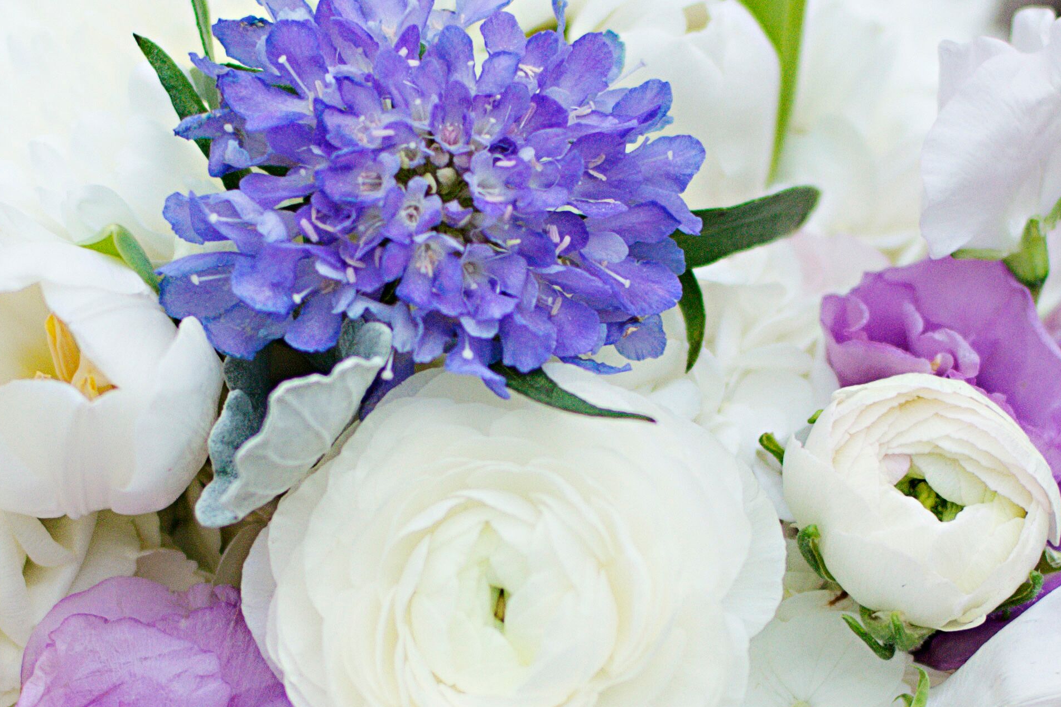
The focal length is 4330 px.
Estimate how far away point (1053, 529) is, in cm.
52.8
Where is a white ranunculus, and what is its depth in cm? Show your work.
Location: (511, 593)
Opposite edges: (246, 605), (777, 586)
Apparent span = sqrt((777 - 246)^2 + (605 - 586)^2) = 531 px
Physical span: about 6.2 cm
Depth = focal length * physical span / apparent span = 4330 * 6.2 / 531 = 50.6 cm
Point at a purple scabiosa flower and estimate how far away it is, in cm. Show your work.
Location: (430, 178)
Opposite edges: (184, 131), (693, 224)
Apparent span = sqrt((693 - 184)^2 + (224 - 131)^2) = 517 px
Physical span: about 6.0 cm
Depth = focal length * physical span / apparent span = 4330 * 6.0 / 517 = 50.3 cm
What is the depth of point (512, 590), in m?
0.503
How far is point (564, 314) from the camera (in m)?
0.501
